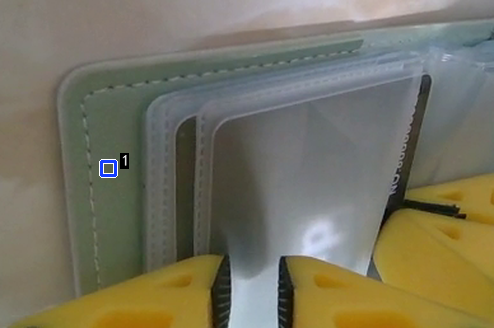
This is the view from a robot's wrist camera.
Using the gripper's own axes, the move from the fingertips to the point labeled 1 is 24 mm to the left, 25 mm up and 1 mm back.
